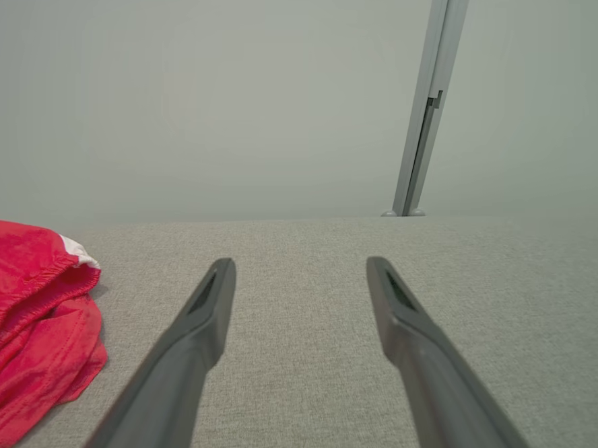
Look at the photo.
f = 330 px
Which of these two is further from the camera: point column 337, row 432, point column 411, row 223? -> Point column 411, row 223.
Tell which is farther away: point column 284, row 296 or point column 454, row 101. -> Point column 454, row 101.
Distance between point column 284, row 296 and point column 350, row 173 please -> About 48.9 centimetres.
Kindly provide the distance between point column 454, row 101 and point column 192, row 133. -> About 54.0 centimetres.
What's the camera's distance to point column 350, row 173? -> About 73.1 centimetres.
